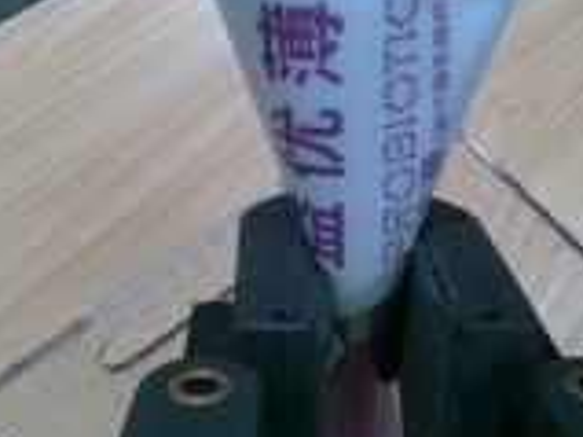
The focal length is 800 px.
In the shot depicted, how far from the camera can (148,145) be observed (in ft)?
1.011

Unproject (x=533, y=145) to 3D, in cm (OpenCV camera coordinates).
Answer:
(9.1, -2.8, 30.1)

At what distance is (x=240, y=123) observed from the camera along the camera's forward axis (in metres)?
0.312

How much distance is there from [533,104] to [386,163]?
249mm

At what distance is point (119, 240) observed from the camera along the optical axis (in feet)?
0.936

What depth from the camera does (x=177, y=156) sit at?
0.305 meters

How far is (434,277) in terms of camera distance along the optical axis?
0.086 meters

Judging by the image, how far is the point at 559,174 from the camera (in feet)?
0.964

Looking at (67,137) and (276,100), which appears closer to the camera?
(276,100)

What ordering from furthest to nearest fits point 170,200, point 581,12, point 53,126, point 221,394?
point 581,12 → point 53,126 → point 170,200 → point 221,394

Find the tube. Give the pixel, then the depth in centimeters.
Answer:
(357, 12), 7.2 centimeters

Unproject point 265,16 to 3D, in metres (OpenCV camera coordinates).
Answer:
(-0.002, -0.019, 0.073)

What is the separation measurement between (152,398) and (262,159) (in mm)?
236

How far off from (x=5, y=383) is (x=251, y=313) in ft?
0.246

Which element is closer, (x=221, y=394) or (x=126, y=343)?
(x=221, y=394)

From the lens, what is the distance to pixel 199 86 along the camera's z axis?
32.3 cm

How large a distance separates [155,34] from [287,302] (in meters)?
0.281

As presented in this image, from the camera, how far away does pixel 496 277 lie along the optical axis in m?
0.085
